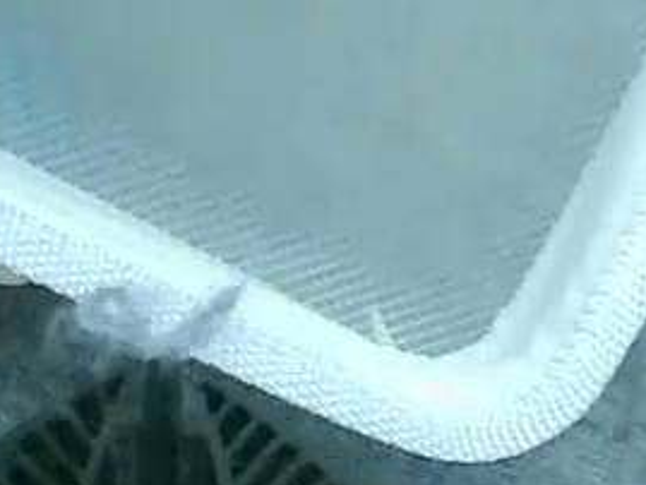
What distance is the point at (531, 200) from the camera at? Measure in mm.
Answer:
185 mm
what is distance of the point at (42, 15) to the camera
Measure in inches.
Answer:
7.2 in
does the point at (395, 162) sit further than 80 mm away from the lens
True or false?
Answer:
true
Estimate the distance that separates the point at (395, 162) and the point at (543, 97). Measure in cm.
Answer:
2.7 cm
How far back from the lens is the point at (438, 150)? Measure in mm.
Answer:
184 mm
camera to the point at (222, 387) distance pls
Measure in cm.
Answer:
12.4 cm
